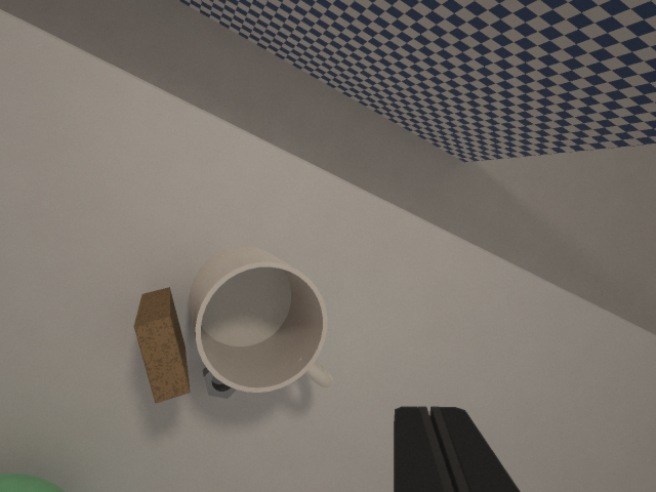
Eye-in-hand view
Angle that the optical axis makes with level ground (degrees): 70
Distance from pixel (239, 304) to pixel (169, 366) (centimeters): 10
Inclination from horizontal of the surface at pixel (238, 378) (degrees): 90
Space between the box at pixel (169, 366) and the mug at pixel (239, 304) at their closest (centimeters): 1
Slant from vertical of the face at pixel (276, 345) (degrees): 0
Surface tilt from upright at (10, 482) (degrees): 9
